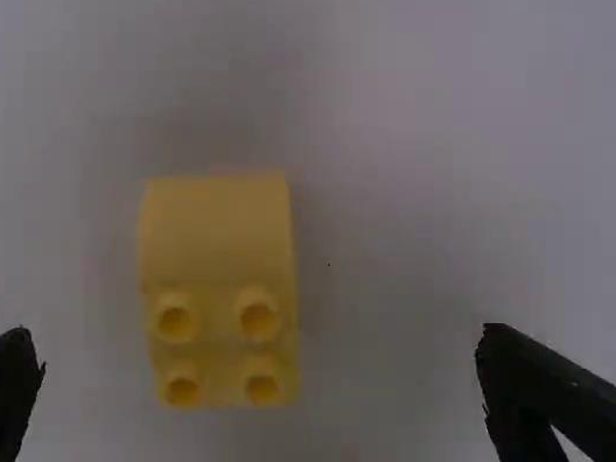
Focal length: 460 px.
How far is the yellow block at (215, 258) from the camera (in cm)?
9.6
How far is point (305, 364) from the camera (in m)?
0.12
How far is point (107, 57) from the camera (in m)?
0.10
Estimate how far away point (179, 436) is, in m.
0.13
